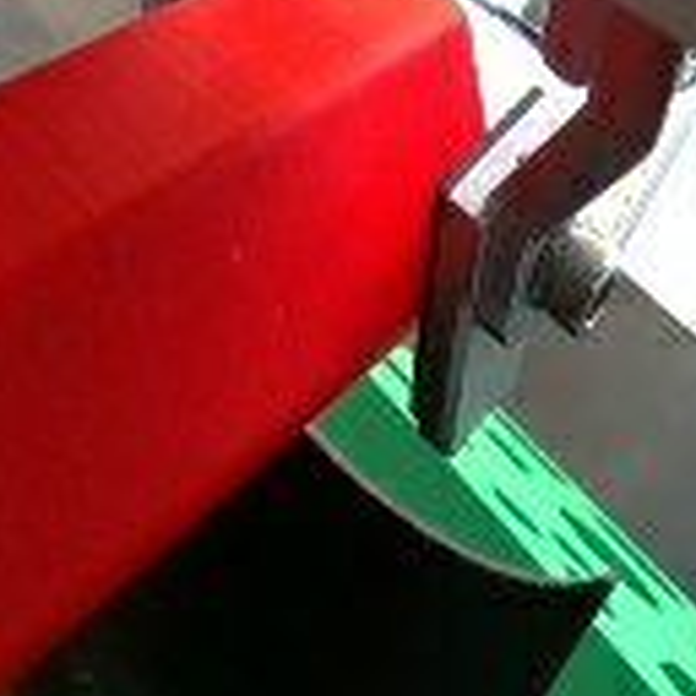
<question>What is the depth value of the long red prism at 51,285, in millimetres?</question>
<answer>88</answer>
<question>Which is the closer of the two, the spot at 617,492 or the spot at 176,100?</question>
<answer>spot at 176,100</answer>
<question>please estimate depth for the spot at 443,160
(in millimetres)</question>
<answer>124</answer>
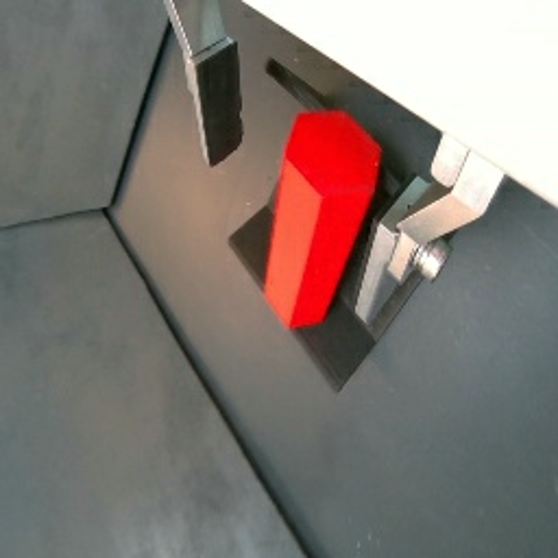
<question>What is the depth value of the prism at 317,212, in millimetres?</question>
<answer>160</answer>
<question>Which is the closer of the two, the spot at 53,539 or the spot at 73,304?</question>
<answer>spot at 53,539</answer>
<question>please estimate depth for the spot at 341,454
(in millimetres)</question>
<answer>271</answer>
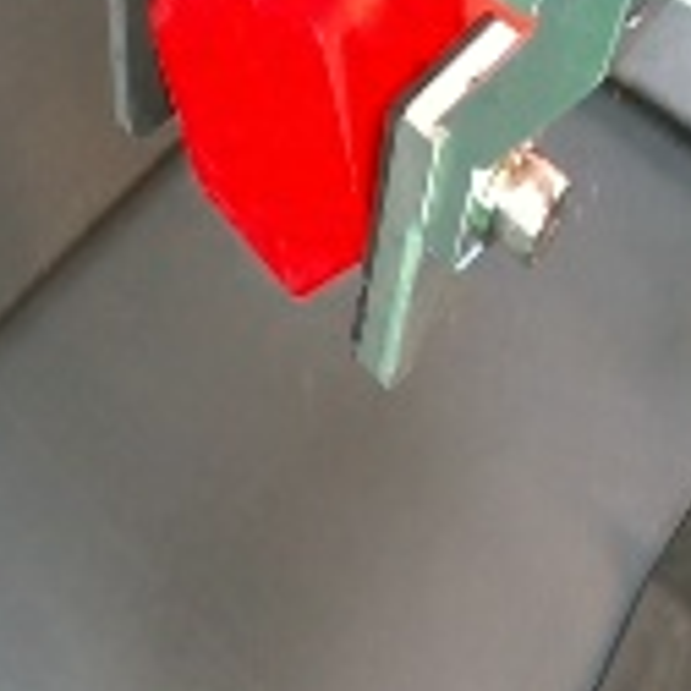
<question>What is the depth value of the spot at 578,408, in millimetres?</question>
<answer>316</answer>
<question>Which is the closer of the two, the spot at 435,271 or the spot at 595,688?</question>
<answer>spot at 435,271</answer>
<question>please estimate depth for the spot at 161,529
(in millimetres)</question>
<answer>271</answer>
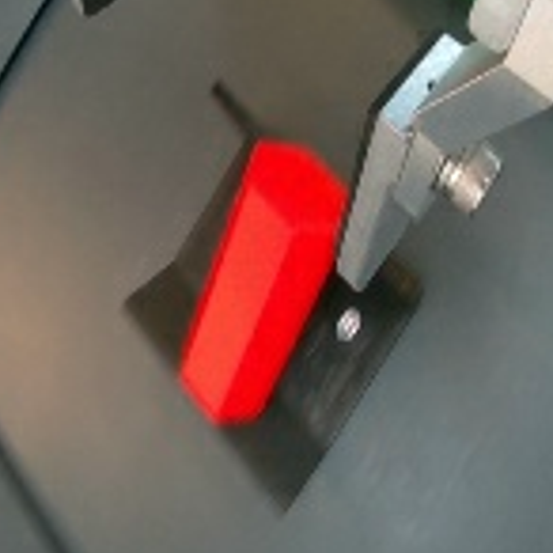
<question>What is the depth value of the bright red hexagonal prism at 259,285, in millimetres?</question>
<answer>261</answer>
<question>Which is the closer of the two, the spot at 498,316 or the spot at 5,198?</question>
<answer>spot at 498,316</answer>
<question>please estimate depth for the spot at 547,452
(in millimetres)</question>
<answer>312</answer>
